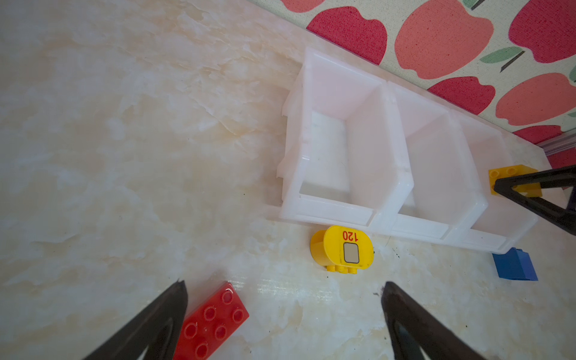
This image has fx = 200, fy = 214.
I want a half-size crop that includes the blue cube brick at pixel <514, 266>. Which half do I discard, left or right? Answer: left
With equal real widths, which would appear narrower in the image: the rounded yellow lego at pixel <340, 246> or the blue cube brick at pixel <514, 266>? Answer: the blue cube brick
If the rounded yellow lego at pixel <340, 246> gets picked up only if it is not closer to the camera than the blue cube brick at pixel <514, 266>, does the rounded yellow lego at pixel <340, 246> get picked up? Answer: no
In image pixel coordinates, with x growing rightward, does the rounded yellow lego at pixel <340, 246> have a smaller x value than the blue cube brick at pixel <514, 266>? Answer: yes
